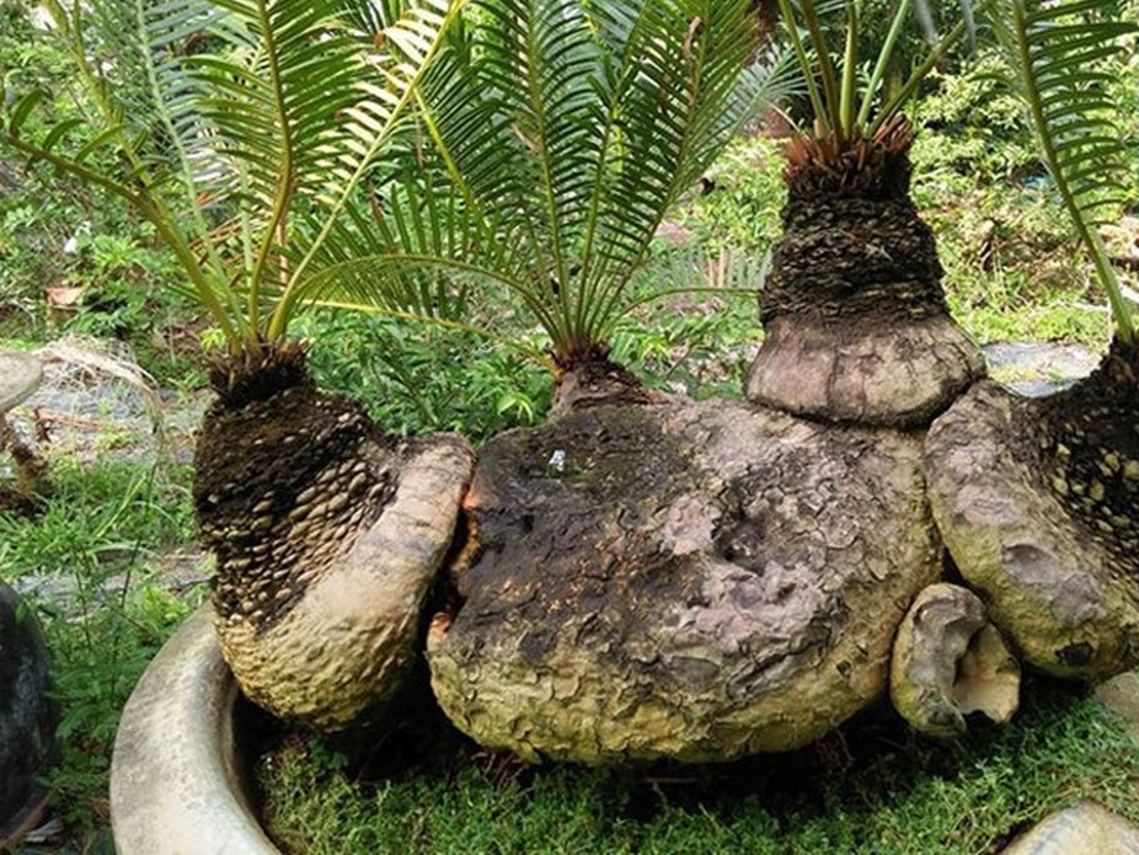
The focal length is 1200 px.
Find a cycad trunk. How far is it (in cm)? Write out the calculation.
Position in the image: (317, 540)
Endpoints: (292, 348), (345, 723)
Apparent size = √((345 - 292)² + (723 - 348)²) = 379 px
True size ≈ 31.1 cm
Depth = focal length · true size / apparent size = 1200 · 31.1 / 379 = 98.5 cm
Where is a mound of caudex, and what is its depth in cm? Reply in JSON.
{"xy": [716, 527], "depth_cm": 96.8}
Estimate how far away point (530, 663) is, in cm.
90.7
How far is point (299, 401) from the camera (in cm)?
101.8
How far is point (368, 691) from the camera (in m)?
0.952
